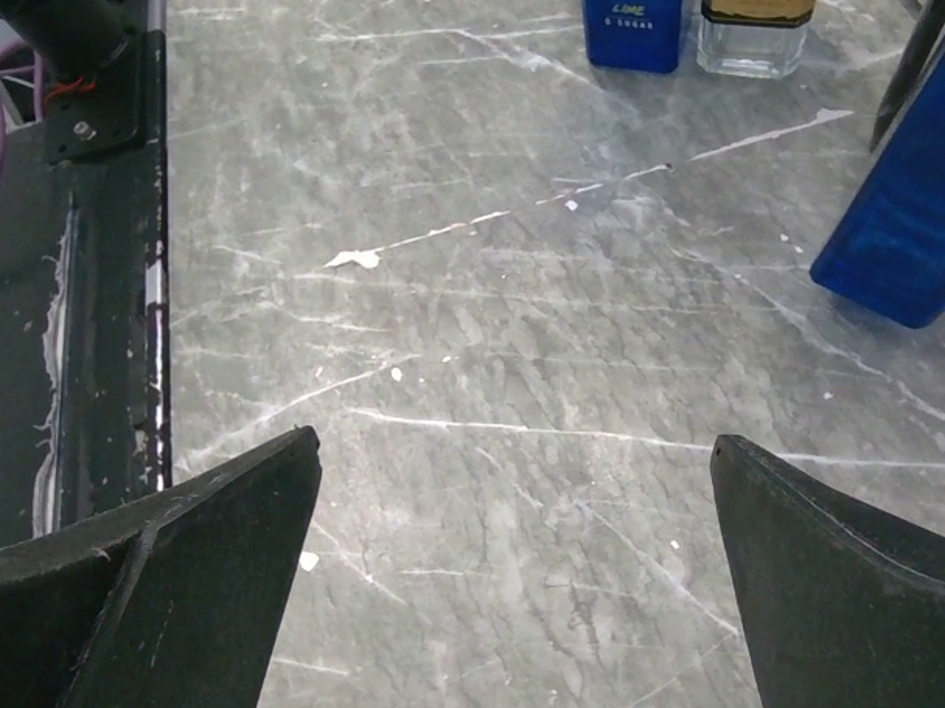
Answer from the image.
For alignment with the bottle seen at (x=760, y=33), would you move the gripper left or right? Right
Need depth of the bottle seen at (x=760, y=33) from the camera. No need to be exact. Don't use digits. Thirty-nine centimetres
